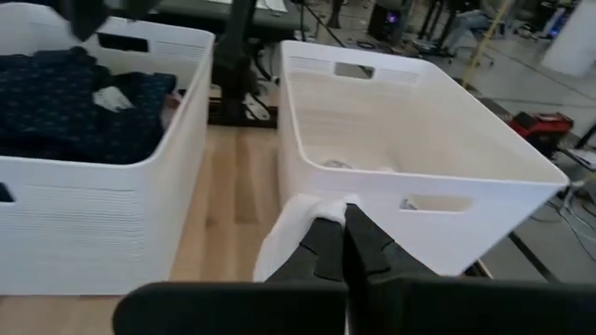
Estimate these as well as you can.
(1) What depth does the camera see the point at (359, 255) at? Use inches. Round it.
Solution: roughly 3 inches
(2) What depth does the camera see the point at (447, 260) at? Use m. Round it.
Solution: roughly 0.39 metres
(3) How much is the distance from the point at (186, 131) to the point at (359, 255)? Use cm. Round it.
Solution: roughly 32 centimetres
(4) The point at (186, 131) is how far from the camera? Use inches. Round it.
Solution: roughly 14 inches
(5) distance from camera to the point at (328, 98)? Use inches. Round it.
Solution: roughly 24 inches
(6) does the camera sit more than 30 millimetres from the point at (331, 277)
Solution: yep
